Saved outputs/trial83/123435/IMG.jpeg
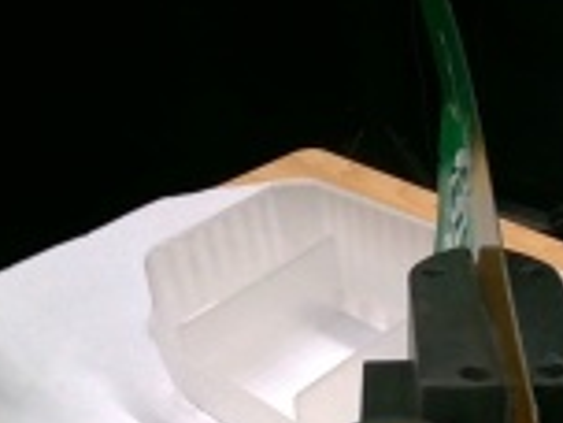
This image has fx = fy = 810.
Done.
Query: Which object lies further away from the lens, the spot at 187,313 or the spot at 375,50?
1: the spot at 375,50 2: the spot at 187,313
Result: 1: the spot at 375,50
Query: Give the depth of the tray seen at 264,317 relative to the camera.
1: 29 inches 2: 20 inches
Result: 2: 20 inches
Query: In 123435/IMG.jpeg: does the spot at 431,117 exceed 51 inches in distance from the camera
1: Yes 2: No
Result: 1: Yes
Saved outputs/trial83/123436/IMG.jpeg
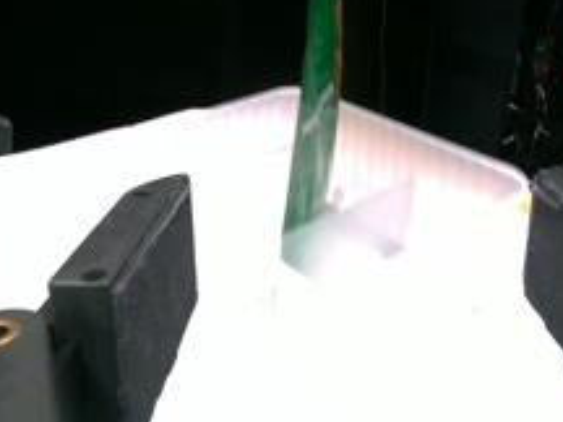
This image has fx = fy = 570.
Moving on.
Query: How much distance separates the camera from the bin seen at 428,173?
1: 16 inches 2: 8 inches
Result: 1: 16 inches
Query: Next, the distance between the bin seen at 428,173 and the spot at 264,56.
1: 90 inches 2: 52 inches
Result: 2: 52 inches
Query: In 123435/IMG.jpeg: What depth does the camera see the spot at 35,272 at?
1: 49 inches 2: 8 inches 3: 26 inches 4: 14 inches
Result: 3: 26 inches
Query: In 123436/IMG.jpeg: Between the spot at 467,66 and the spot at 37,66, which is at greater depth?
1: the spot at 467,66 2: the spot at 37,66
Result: 1: the spot at 467,66
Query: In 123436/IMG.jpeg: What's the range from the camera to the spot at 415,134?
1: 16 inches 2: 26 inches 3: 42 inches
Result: 1: 16 inches
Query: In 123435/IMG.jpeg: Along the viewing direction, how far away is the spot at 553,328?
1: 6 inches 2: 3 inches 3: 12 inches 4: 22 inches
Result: 2: 3 inches
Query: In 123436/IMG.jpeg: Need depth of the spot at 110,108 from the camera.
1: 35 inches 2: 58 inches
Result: 2: 58 inches
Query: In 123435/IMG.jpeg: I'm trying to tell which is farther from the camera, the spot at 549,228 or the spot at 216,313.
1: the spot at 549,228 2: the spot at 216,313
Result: 1: the spot at 549,228
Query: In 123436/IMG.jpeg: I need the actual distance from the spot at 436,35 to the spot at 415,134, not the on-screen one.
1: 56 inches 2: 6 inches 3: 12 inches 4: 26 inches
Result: 1: 56 inches
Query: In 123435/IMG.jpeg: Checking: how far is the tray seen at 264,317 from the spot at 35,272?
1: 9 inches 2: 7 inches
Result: 1: 9 inches
